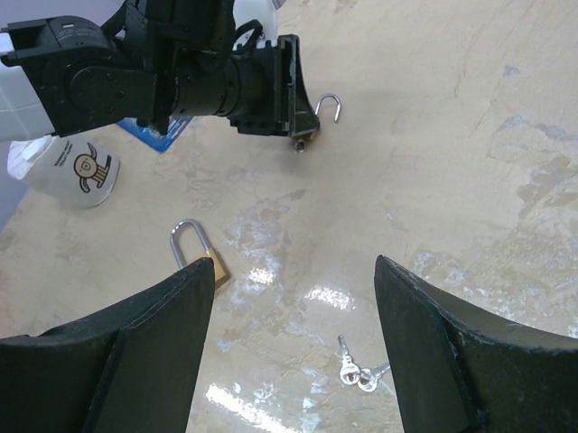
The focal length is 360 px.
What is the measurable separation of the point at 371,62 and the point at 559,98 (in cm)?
22.3

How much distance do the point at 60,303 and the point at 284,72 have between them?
1.489ft

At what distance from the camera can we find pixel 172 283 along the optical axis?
108mm

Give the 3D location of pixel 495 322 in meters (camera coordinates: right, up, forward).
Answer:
(0.048, -0.024, 0.085)

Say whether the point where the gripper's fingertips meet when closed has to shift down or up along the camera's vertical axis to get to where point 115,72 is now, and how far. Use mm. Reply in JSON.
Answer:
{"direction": "up", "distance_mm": 120}

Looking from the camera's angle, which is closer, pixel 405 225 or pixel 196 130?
pixel 405 225

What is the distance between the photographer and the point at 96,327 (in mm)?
72

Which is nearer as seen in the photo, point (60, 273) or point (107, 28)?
point (107, 28)

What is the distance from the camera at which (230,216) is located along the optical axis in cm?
45.7

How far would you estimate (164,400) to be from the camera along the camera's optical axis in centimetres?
9.3

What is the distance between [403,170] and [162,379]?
13.84 inches

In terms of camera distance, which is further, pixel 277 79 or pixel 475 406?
pixel 277 79

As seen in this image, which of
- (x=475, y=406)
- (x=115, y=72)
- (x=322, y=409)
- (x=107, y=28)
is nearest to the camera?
(x=475, y=406)

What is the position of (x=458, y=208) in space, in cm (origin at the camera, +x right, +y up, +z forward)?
(16.1, 1.3, 35.2)

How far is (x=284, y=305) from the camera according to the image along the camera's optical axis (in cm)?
37.9

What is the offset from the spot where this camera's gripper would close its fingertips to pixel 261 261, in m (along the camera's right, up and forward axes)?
(-0.039, -0.027, 0.263)

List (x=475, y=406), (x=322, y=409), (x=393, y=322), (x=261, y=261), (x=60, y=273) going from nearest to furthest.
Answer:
(x=475, y=406) < (x=393, y=322) < (x=322, y=409) < (x=261, y=261) < (x=60, y=273)

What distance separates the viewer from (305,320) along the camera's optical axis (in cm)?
36.4

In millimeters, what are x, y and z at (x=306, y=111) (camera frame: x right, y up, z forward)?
(12, 128, 411)

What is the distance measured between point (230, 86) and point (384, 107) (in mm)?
207

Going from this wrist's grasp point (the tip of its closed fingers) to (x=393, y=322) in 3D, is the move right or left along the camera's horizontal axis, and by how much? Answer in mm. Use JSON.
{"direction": "right", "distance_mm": 33}

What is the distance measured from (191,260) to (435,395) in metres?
0.402

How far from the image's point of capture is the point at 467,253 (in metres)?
0.331

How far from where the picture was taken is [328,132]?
45.4 centimetres

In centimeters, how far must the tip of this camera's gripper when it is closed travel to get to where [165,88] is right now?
20.5

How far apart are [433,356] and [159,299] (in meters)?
0.070

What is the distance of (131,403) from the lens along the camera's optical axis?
74mm
